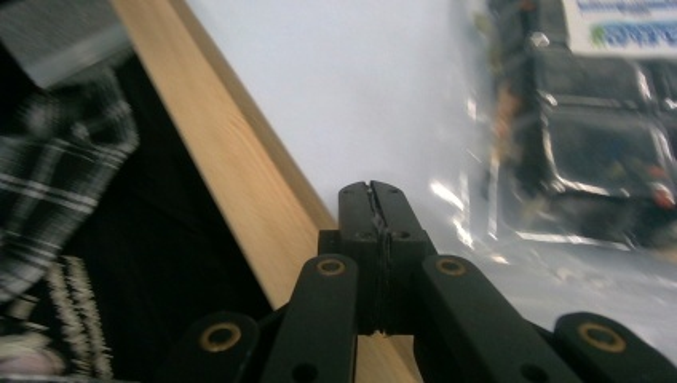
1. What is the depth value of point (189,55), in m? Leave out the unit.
0.17
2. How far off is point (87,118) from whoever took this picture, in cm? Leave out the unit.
29
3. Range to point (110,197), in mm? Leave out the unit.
244
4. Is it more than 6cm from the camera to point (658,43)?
Yes.
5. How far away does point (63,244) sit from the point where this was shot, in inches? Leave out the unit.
9
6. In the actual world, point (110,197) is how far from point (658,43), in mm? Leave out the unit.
299
